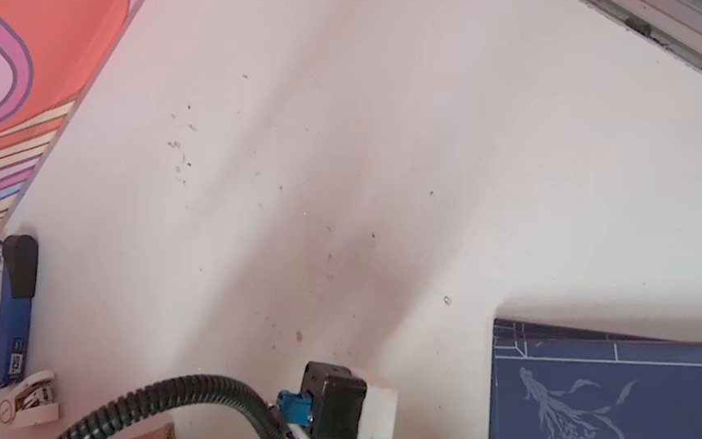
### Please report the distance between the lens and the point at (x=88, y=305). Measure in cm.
around 58.3 centimeters

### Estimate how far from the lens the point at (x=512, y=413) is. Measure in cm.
around 34.1 centimeters

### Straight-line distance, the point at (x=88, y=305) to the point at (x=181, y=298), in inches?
around 5.2 inches

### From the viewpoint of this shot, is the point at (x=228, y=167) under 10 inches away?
no

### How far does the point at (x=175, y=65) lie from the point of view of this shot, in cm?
around 56.2 centimeters

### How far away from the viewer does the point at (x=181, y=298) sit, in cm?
around 52.0 centimeters

